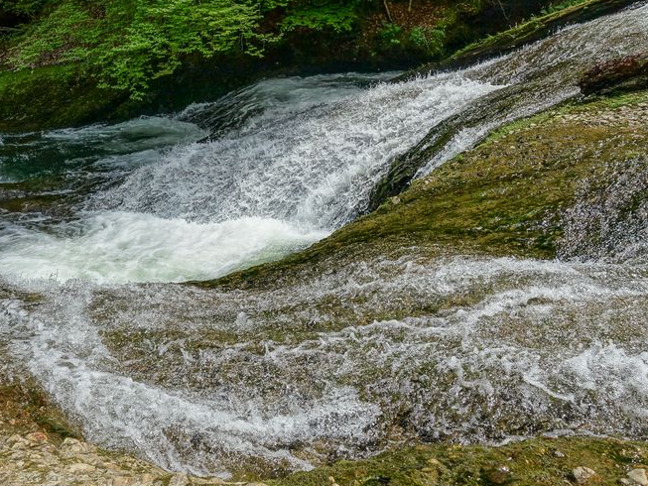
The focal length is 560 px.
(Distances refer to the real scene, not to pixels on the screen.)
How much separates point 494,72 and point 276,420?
6.61m

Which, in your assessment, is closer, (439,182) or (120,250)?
(439,182)

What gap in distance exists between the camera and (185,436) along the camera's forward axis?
307 centimetres

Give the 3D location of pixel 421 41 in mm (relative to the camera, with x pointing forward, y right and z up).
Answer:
(11614, 1986, 4163)

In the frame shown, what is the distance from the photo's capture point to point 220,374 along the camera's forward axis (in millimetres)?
3561

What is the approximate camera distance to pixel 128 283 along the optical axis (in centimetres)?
501

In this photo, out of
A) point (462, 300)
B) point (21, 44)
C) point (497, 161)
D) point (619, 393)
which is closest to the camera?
point (619, 393)

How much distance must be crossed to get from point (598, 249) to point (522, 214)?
2.04ft

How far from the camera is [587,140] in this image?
494 centimetres

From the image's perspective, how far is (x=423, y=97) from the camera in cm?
805

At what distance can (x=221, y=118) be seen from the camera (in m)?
11.0

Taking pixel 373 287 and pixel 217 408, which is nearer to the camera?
pixel 217 408

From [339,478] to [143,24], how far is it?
8848 millimetres

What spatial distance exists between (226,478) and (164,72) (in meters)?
8.16

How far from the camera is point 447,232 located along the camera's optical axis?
4.62 metres

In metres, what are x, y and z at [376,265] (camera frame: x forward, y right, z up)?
(4.40, 0.40, -0.17)

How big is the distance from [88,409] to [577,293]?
3104 mm

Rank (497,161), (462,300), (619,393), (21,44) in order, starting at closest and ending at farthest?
(619,393)
(462,300)
(497,161)
(21,44)

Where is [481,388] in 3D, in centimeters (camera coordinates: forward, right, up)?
(309, 84, -78)

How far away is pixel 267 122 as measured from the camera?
9.83 m

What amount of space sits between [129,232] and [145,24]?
4091 mm

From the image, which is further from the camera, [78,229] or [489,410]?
[78,229]

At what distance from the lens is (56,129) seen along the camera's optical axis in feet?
38.0
